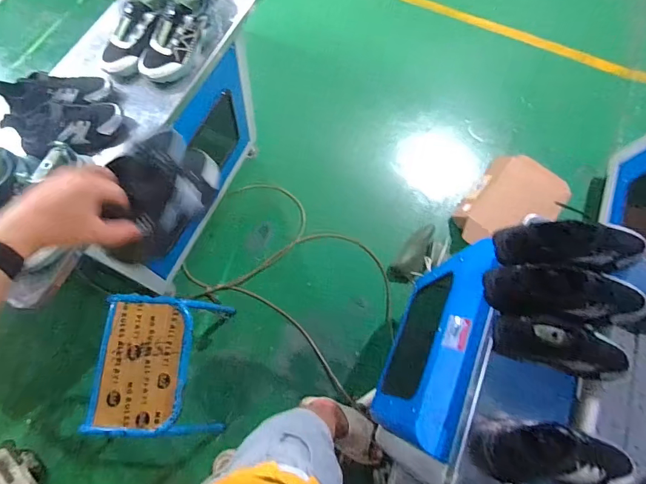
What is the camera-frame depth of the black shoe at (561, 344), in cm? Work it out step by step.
Edges: (493, 327), (629, 366)
True size across the line of sight: about 25.3 cm
Size in pixels = sqrt((629 - 493)^2 + (366 - 327)^2) = 141 px
Focal length: about 400 px
Depth = focal length * true size / size in pixels = 400 * 25.3 / 141 = 71.8 cm
